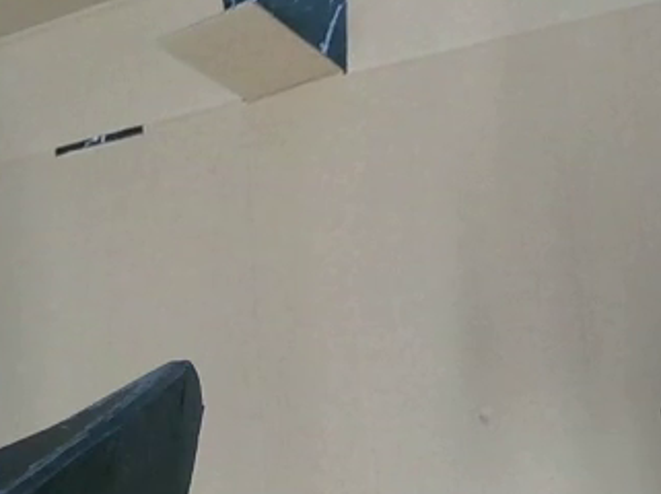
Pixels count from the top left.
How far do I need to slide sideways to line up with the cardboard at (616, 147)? 7.1 centimetres to the right
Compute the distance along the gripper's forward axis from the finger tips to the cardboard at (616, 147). 15.7 centimetres
